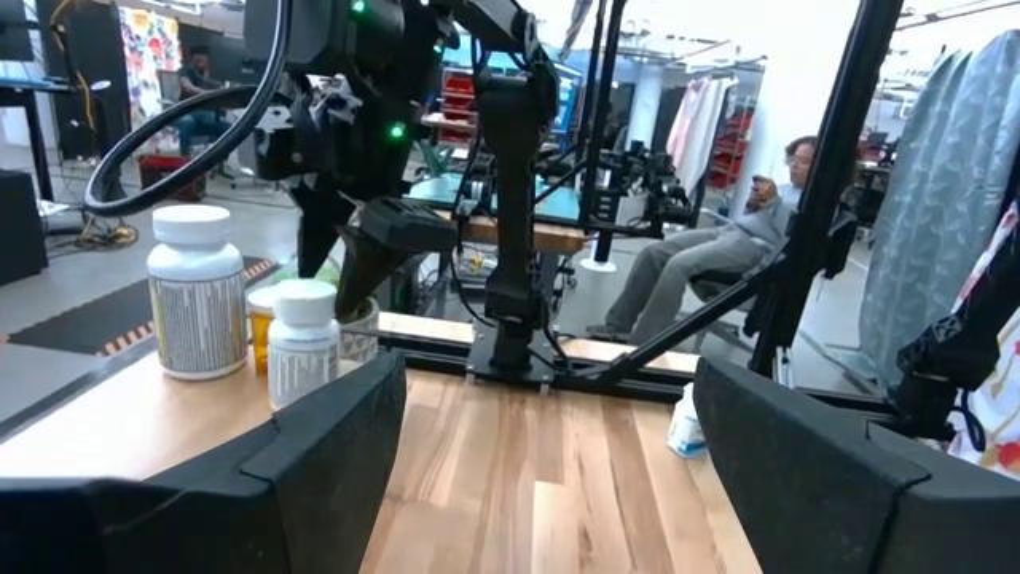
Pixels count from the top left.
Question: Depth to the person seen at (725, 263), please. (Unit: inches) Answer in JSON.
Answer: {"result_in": 104.6}

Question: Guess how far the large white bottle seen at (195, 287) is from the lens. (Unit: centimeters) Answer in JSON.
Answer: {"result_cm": 38.6}

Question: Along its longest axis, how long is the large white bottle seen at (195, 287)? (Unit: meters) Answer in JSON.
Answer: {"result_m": 0.138}

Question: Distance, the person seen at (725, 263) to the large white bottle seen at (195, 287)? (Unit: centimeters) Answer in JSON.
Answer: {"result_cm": 263.7}

